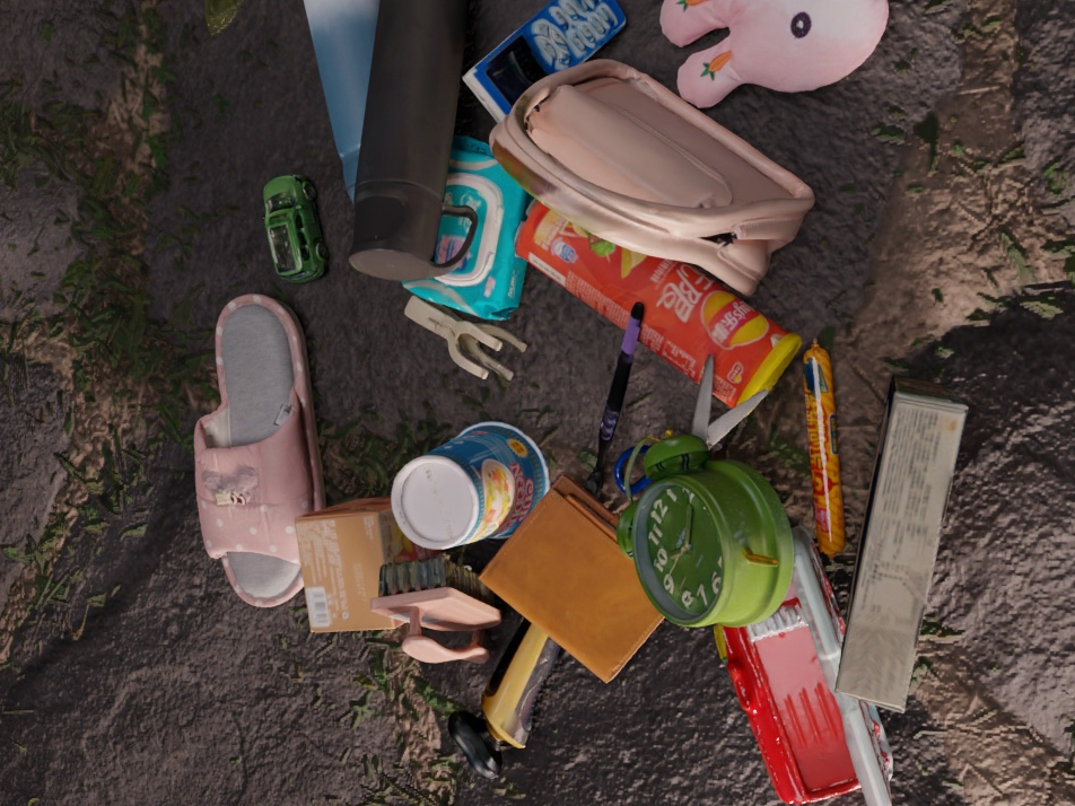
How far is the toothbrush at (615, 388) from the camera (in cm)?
77.2
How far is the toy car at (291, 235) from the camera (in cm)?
87.3
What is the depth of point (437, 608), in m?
0.767
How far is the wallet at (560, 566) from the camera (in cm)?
79.4
